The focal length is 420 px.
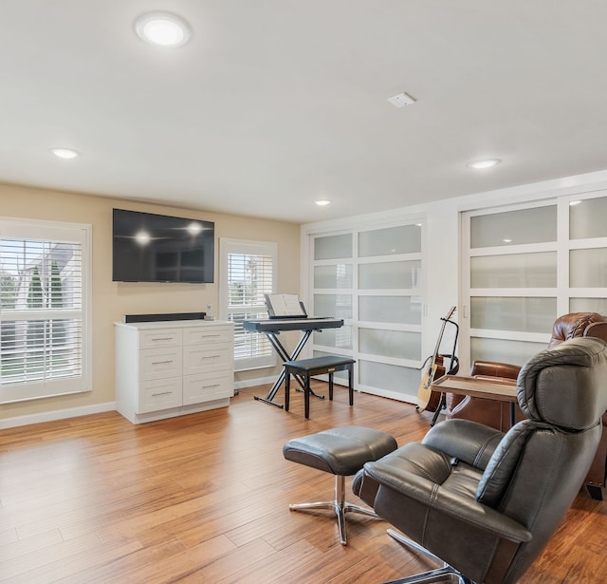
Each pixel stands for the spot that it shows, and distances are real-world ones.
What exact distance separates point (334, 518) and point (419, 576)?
0.64 meters

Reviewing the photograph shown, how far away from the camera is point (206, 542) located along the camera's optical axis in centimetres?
212

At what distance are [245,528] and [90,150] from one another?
2.62m

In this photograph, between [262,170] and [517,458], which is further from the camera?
[262,170]

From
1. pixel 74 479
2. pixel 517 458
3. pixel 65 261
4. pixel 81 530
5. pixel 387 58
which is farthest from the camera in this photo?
pixel 65 261

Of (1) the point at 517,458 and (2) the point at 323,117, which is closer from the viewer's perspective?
(1) the point at 517,458

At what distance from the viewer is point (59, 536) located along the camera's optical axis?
2172 mm

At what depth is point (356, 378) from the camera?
17.8 feet

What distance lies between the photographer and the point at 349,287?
552cm

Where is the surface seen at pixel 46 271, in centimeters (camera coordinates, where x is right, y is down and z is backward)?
(-248, -20, -402)

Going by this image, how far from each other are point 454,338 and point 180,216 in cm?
336

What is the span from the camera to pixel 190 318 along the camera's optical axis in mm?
4949

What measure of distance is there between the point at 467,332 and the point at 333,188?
202 centimetres

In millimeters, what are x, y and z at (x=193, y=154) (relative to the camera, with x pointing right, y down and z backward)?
(-785, -985, -2977)

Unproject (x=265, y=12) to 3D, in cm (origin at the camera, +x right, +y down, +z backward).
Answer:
(-13, -97, -145)

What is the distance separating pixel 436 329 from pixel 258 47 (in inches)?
139

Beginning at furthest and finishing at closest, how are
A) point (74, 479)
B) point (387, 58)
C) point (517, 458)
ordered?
point (74, 479), point (387, 58), point (517, 458)

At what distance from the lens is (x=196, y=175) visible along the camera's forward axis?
138 inches

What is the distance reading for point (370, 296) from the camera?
529cm

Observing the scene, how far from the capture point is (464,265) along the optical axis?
4352 mm

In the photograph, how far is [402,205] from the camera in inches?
186

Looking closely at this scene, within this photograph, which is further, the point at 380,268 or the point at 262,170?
the point at 380,268

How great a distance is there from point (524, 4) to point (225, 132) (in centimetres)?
169
